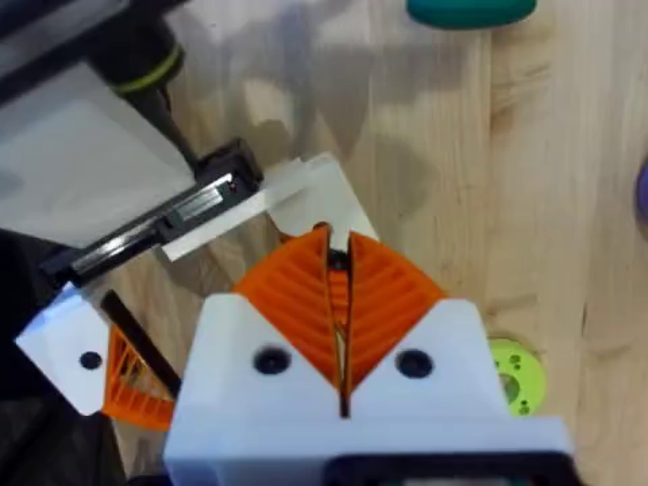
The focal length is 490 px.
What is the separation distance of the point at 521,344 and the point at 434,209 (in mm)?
155

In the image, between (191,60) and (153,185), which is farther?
(191,60)

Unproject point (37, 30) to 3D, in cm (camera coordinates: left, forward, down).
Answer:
(5.3, 9.1, -3.9)

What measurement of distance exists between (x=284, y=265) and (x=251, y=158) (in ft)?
0.269

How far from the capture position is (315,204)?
23.1cm

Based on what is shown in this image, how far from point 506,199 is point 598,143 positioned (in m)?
0.084

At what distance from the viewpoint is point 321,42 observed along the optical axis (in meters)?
0.370

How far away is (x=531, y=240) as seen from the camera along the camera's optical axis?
0.425 metres

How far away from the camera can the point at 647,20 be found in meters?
0.368

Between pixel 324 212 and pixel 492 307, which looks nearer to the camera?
pixel 324 212

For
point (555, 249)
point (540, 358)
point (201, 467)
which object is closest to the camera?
point (201, 467)

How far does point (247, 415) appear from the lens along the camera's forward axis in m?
0.123

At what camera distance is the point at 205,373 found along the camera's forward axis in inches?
5.39

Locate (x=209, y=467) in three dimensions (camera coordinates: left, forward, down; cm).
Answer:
(2.6, 11.5, 5.2)

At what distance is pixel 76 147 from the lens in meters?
0.147

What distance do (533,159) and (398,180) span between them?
0.112 metres

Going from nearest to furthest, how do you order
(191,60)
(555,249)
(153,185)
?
(153,185) < (191,60) < (555,249)

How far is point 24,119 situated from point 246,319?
82 millimetres

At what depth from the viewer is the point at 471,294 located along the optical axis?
44.1cm

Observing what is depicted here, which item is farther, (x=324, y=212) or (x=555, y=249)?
(x=555, y=249)

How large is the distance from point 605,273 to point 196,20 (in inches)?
15.76

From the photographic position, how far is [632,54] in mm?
376

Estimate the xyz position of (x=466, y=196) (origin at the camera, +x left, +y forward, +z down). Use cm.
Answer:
(-11.9, 41.1, -3.9)
